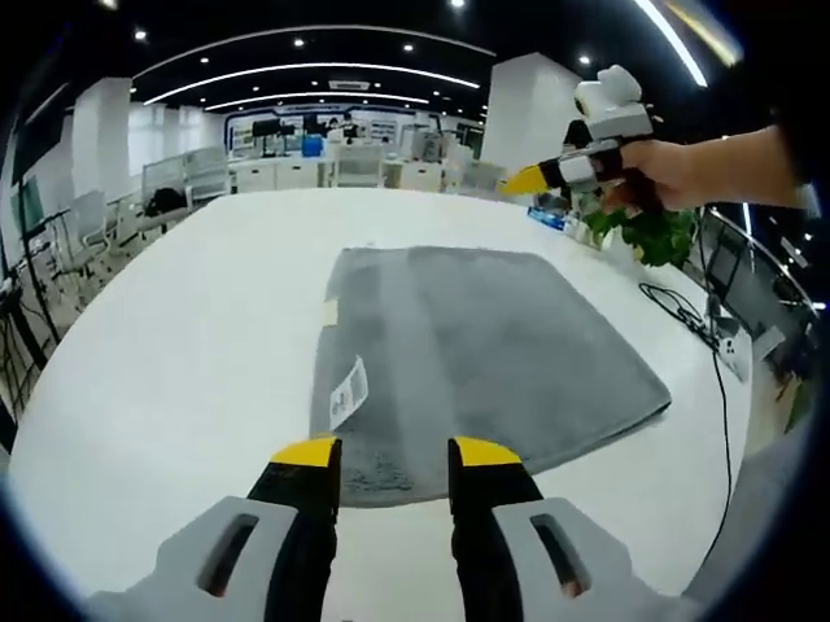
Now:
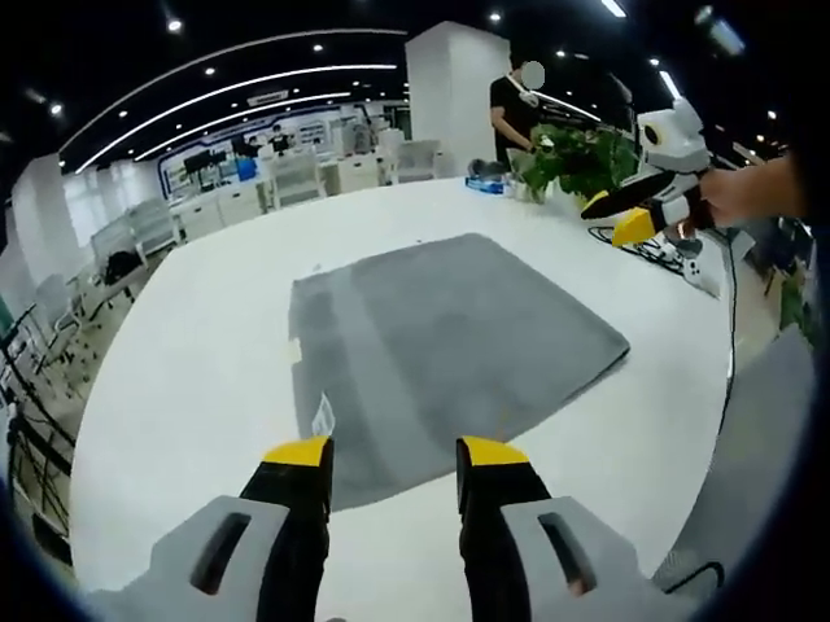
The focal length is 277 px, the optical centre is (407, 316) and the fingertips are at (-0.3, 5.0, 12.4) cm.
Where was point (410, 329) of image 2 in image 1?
[459, 326]
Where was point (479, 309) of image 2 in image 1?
[531, 326]
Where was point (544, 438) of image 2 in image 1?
[581, 472]
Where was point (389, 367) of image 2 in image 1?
[433, 358]
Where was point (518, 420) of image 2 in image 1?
[559, 449]
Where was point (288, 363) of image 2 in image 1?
[320, 324]
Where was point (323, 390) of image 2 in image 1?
[359, 355]
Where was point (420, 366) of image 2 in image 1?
[466, 366]
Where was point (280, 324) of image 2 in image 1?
[319, 286]
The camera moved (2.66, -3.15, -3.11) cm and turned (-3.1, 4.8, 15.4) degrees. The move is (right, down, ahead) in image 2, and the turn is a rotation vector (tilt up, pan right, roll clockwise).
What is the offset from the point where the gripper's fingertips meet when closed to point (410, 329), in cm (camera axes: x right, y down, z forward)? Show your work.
Same point in image 1: (459, 326)
Lens distortion: small
With the camera's turn undone = (459, 326) rotated by (3.1, -4.8, -15.4) degrees = (434, 300)
Shift in y = 300 - 329 = -29 px
Pixels from centre = 300 - 316 = -16 px
Depth = (focal length * move down - pixels from centre * move ahead) / shift = (277 * (-3.15) - (-16) * (-3.11)) / (-29) = (-872.55 - 49.76) / (-29) = -922.31 / (-29) = 31.8 cm
Right of the camera = (x - centre x) * depth / focal length = (410 - 407) * 31.8 / 277 = 0.3 cm
Down from the camera = (y - centre y) * depth / focal length = (329 - 316) * 31.8 / 277 = 1.5 cm
Offset = (right, down, depth) - fingertips = (0.3, 1.5, 31.8) - (-0.3, 5.0, 12.4) = (0.6, -3.5, 19.4) cm
Would closing now pinch that exact spot? no
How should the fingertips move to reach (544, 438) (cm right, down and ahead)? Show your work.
Same point in image 1: (581, 472)
Lens distortion: too large to triangulate
Depth by eye ~ 19.6 cm
Right of the camera ~ 11.5 cm
Down from the camera ~ 10.3 cm
Offset = (right, down, depth) - fingertips = (11.5, 10.3, 19.6) - (-0.3, 5.0, 12.4) = (11.8, 5.3, 7.2) cm
Would closing now pinch that exact spot? no
